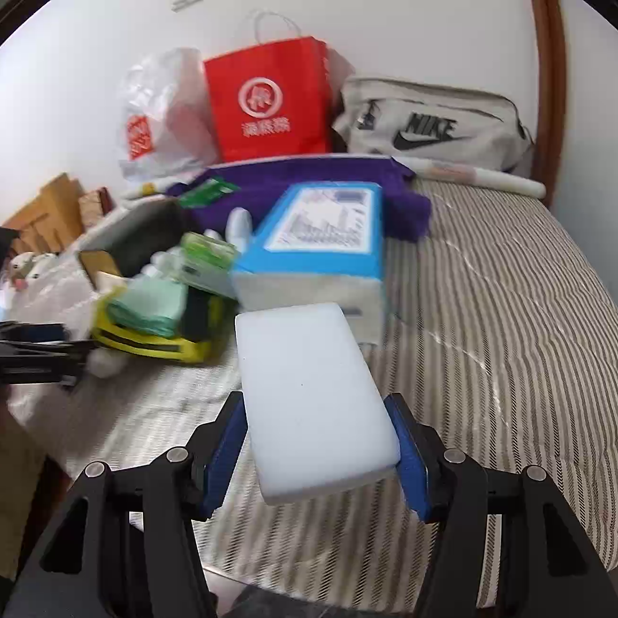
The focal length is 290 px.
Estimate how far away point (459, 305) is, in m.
0.21
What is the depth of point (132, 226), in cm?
24.9
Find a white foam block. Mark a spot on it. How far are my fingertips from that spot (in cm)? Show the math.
Where the fingertips would meet: at (318, 403), depth: about 12.9 cm
White foam block: at (322, 432), depth: about 9.4 cm
Ahead = object depth - fingertip depth = 9.4 - 12.9 = -3.5 cm
Right of the fingertips: about 0.1 cm
Down from the fingertips: about 0.1 cm
Straight-line distance = sqrt(ahead^2 + right^2 + down^2) = sqrt((-3.5)^2 + 0.1^2 + 0.1^2) = 3.5 cm
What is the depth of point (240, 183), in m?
0.46
